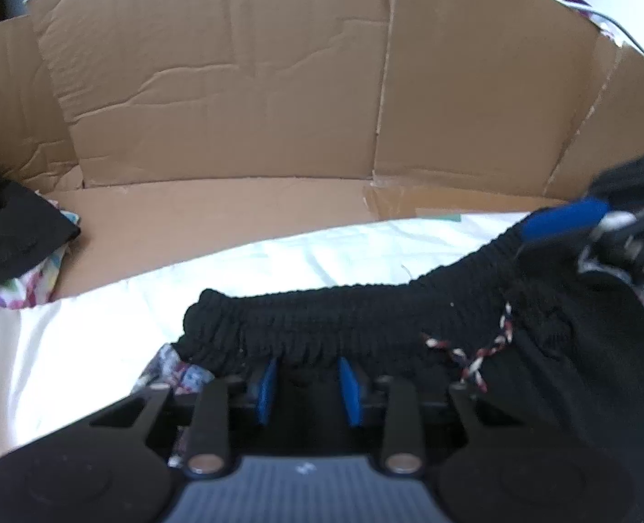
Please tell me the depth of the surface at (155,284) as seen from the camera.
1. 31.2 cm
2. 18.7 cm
2
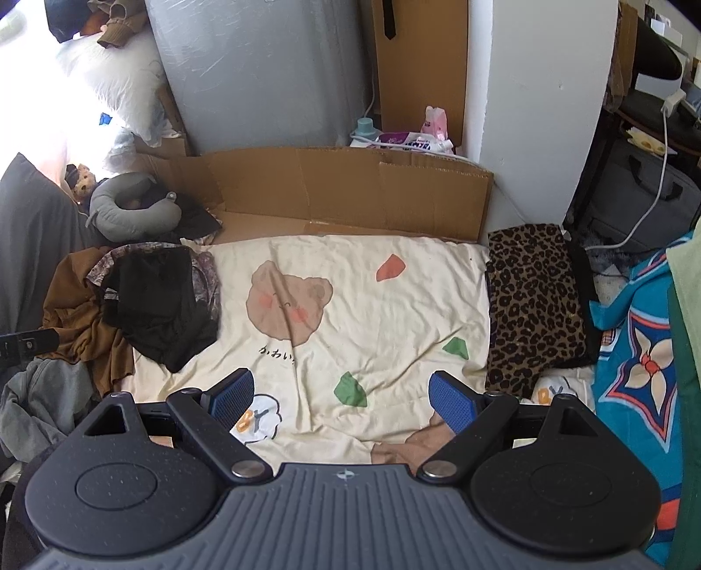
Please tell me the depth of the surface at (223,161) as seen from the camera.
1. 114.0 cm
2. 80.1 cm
2
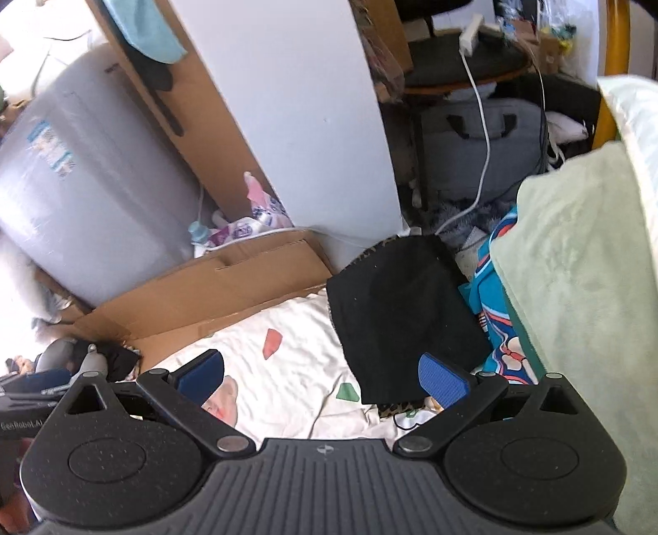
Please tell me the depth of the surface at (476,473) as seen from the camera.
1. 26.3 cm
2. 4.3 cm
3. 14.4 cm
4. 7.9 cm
2
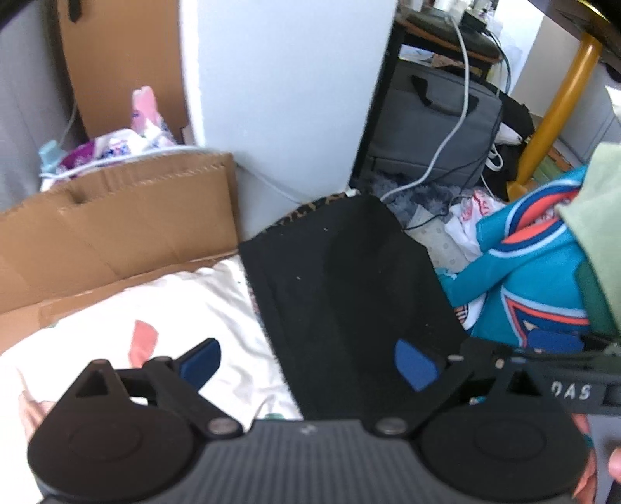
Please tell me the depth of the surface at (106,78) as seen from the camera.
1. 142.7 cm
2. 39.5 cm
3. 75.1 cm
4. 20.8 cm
2
